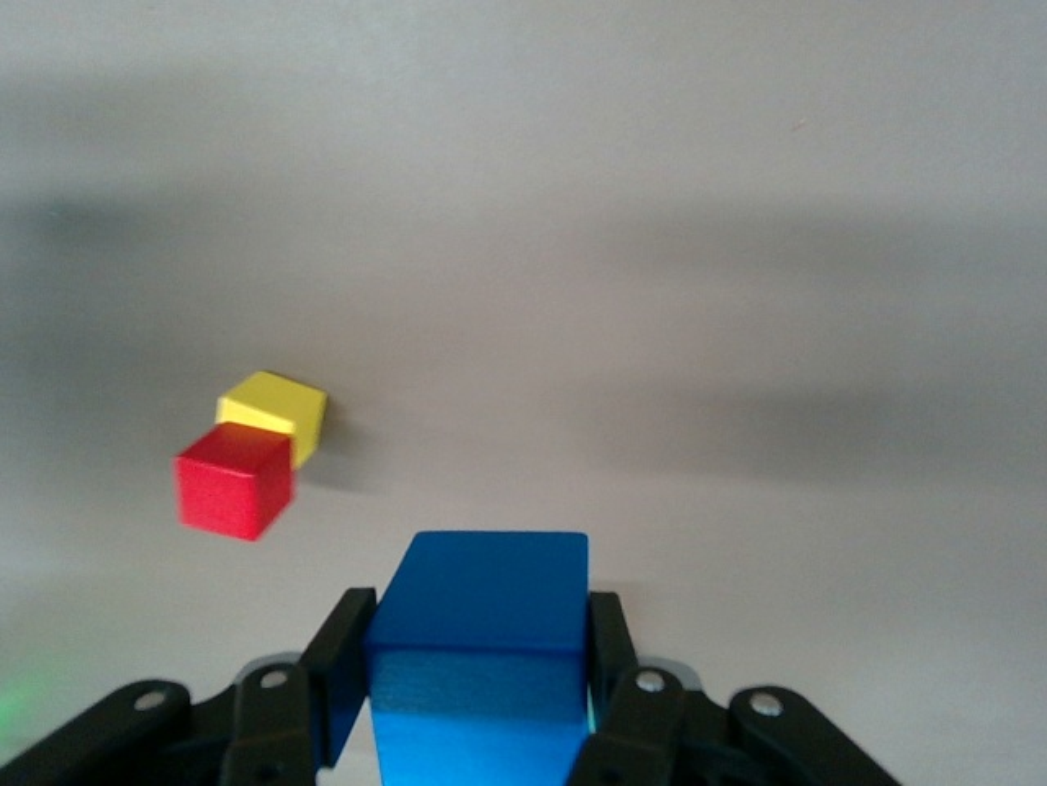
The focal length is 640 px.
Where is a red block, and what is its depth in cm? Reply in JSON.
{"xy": [234, 475], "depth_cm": 35.7}
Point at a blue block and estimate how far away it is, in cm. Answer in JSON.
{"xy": [475, 645], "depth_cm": 13.2}
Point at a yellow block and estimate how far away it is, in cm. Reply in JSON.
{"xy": [270, 402], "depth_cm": 40.7}
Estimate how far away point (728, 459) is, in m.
0.415
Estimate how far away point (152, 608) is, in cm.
55.3
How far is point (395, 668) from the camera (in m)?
0.135
